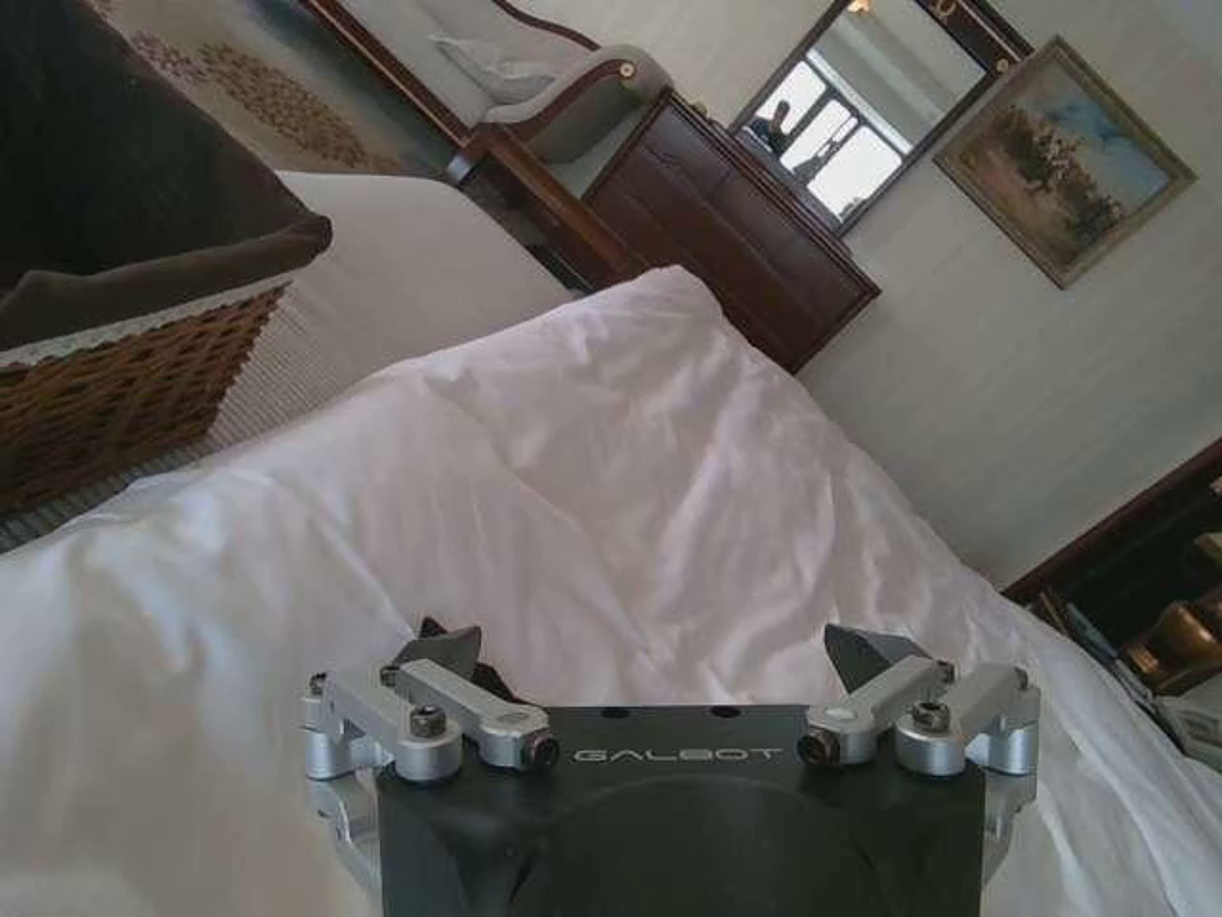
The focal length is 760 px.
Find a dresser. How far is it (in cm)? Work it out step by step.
Position in the image: (684, 195)
Edges: (626, 143), (833, 333)
Span in pixels = √((833 - 626)² + (333 - 143)²) = 281 px
Real span ≈ 111.9 cm
Distance from the camera = focal length × real span / span in pixels = 760 × 111.9 / 281 = 302.6 cm
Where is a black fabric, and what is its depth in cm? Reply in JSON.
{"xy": [142, 211], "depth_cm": 56.3}
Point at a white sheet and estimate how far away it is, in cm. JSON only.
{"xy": [596, 482], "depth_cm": 66.0}
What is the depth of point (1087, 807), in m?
0.973
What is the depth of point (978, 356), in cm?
338.0
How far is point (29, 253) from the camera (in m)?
0.593
